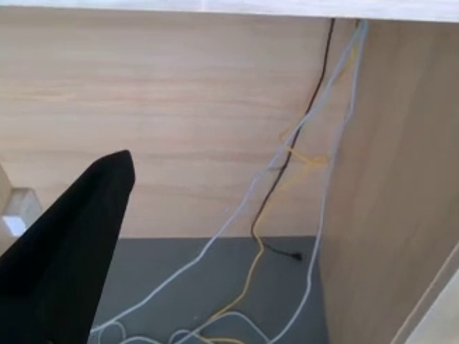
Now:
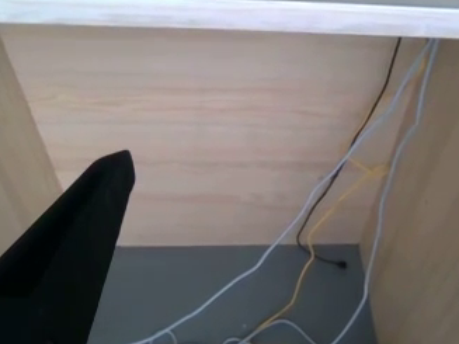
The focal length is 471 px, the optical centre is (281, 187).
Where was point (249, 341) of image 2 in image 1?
[198, 333]
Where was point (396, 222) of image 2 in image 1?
[341, 213]
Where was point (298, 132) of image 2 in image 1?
[241, 122]
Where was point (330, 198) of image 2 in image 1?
[281, 190]
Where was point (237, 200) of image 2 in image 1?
[188, 191]
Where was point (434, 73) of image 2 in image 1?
[367, 62]
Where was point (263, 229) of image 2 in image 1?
[212, 221]
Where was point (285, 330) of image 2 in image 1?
[235, 322]
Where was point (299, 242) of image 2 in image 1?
[253, 234]
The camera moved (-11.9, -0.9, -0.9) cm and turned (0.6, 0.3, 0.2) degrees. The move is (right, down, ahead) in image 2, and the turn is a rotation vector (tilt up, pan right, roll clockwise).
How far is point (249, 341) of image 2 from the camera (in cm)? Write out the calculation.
Same point in image 1: (198, 333)
Lens distortion: small
With the camera's turn undone = (198, 333) rotated by (-0.6, -0.3, -0.2) degrees = (196, 339)
Disparity in x = 196 - 249 = -53 px
Pixels from centre = 196 - 281 = -85 px
Depth = (focal length * move right - pixels from centre * move ahead) / disparity = (471 * (-11.9) - (-85) * (-0.9)) / (-53) = (-5604.9 - 76.5) / (-53) = -5681.4 / (-53) = 107.2 cm
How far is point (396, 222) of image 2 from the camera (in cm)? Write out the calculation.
Same point in image 1: (341, 213)
Lens distortion: small
With the camera's turn undone = (341, 213) rotated by (-0.6, -0.3, -0.2) degrees = (339, 218)
Disparity in x = 339 - 396 = -57 px
Pixels from centre = 339 - 281 = 58 px
Depth = (focal length * move right - pixels from centre * move ahead) / disparity = (471 * (-11.9) - 58 * (-0.9)) / (-57) = (-5604.9 - (-52.2)) / (-57) = -5552.7 / (-57) = 97.4 cm
